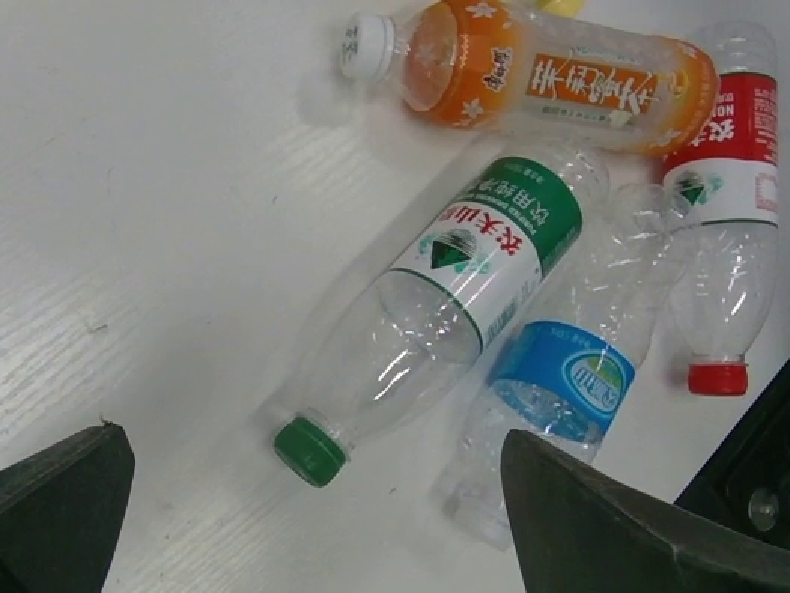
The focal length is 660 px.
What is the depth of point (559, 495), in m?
0.11
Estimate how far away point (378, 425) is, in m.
0.30
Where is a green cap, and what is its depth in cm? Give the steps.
Position in the image: (309, 452)
Opposite edges: (282, 427), (334, 473)
Apparent size = √((334 − 282)² + (473 − 427)²) = 69 px
Actual size ≈ 3.1 cm
Depth = focal length × actual size ÷ apparent size = 660 × 3.1 ÷ 69 = 29.7 cm
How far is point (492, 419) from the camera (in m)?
0.36
